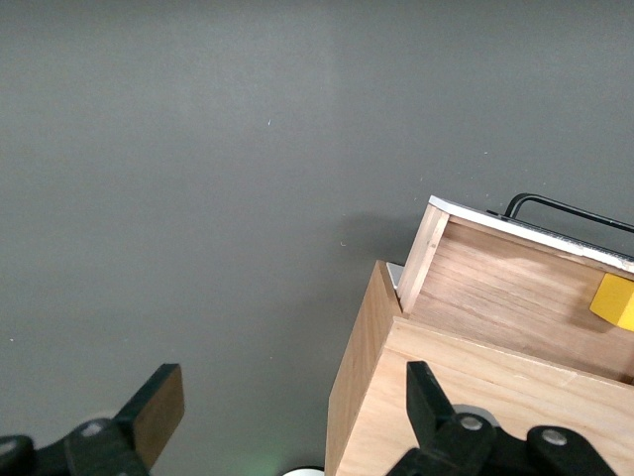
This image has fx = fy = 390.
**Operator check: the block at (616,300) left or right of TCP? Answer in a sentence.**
Relative to my fingers, the block at (616,300) is on my right.

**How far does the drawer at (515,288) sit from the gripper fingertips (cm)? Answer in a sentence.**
The distance separating the drawer at (515,288) from the fingertips is 37.3 centimetres.

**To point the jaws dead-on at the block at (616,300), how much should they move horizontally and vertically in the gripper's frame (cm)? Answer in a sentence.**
In the gripper's own frame, pointing the fingers straight at the block at (616,300) calls for a shift of 33.0 centimetres right and 2.3 centimetres down.

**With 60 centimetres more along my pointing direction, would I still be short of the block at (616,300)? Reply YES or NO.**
NO.

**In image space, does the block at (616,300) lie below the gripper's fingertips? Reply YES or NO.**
NO.

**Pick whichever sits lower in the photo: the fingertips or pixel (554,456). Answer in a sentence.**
Pixel (554,456) is lower in the photo.

